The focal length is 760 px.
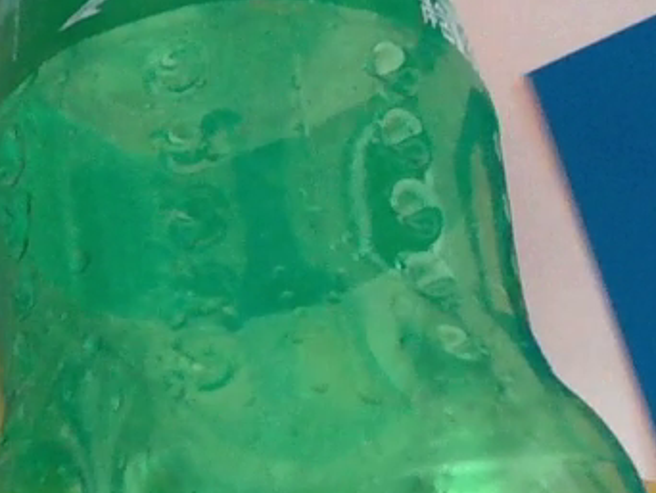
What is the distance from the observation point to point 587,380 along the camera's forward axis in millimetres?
722

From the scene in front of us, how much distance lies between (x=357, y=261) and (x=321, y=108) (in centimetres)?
1.6

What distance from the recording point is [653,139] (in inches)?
25.52

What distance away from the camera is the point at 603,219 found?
68.5cm

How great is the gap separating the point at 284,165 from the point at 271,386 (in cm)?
2.1

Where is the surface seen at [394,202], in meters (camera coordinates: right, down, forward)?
(0.006, -0.004, 0.072)

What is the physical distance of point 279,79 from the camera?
7.3cm

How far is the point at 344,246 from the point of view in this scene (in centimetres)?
6.9

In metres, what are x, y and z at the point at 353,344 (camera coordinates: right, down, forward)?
(0.002, 0.008, 0.065)

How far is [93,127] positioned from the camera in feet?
0.237

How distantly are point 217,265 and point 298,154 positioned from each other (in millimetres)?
13

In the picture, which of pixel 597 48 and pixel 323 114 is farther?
pixel 597 48

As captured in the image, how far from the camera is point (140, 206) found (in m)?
0.070

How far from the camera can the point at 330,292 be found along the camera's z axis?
6.7 cm

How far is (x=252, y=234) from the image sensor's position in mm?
69

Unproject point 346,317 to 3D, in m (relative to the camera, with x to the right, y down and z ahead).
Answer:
(0.002, 0.006, 0.066)

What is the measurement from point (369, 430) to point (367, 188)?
0.022m

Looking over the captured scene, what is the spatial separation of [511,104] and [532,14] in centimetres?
8.3

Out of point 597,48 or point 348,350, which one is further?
point 597,48

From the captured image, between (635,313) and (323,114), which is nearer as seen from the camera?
(323,114)
